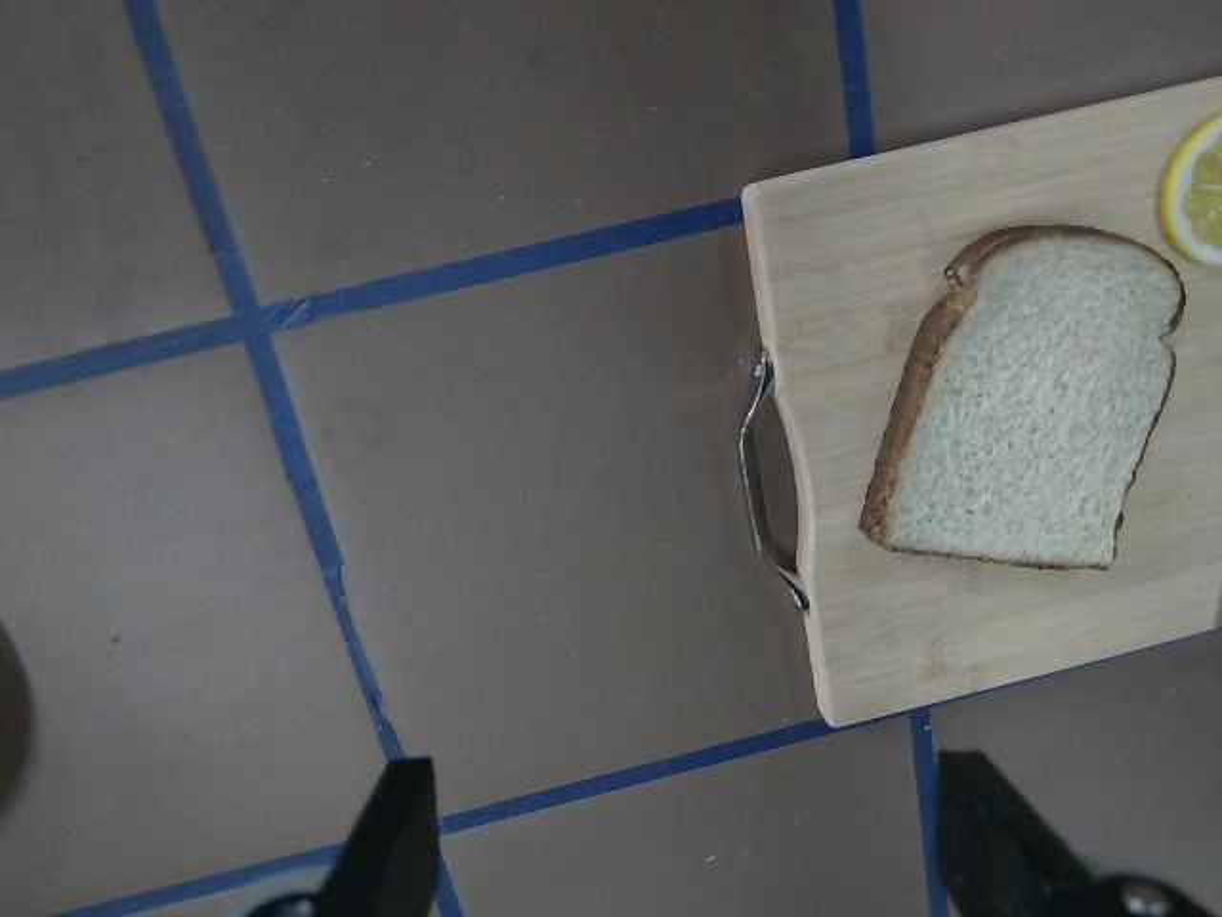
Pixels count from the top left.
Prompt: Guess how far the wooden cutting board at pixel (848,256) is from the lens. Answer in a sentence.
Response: The camera is 0.33 meters from the wooden cutting board at pixel (848,256).

